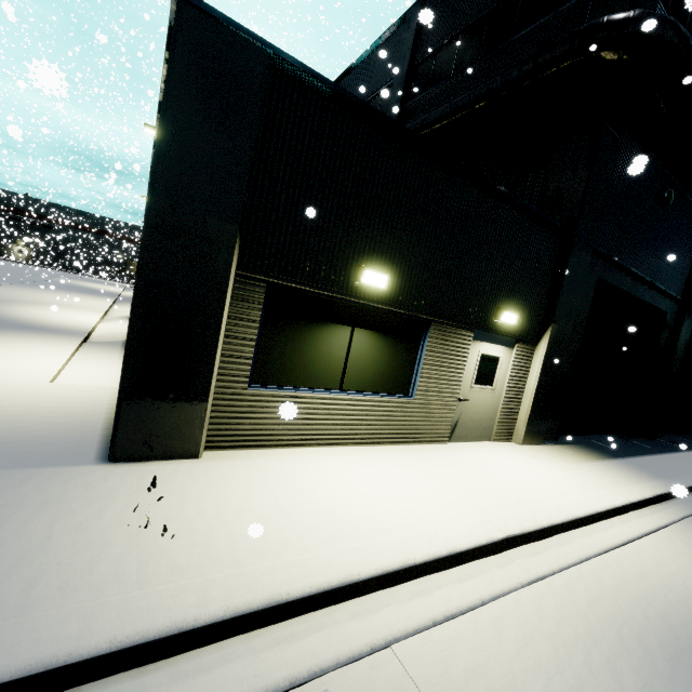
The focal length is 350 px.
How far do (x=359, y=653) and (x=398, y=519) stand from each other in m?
1.54

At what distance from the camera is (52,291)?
68.0 ft

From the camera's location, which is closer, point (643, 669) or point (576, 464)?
point (643, 669)

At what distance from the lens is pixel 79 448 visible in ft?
13.1

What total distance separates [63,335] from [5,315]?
10.1ft

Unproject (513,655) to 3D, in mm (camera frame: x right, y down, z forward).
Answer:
(1340, 2485, 2775)

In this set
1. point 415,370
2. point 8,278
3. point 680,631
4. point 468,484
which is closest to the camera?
point 680,631

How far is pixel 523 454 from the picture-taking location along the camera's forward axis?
292 inches

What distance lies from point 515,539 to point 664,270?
37.9 feet

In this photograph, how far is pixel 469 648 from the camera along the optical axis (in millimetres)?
2760

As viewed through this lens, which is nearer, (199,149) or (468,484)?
(199,149)

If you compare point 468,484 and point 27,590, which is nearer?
point 27,590

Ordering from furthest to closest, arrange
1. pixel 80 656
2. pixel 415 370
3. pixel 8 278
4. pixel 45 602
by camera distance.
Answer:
pixel 8 278
pixel 415 370
pixel 45 602
pixel 80 656

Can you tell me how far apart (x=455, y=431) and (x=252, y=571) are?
544 cm

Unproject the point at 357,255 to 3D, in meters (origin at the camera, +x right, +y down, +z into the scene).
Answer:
(0.17, -1.36, 5.21)

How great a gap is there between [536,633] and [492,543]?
89 cm

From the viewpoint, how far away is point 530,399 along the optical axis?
8.02 meters

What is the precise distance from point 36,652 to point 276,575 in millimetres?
1400

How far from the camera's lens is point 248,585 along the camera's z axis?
2.54m

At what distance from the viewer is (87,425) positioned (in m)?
4.61

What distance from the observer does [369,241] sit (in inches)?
207

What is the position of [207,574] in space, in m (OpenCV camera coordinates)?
(-1.05, 1.73, 2.61)

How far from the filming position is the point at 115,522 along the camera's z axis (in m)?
2.95
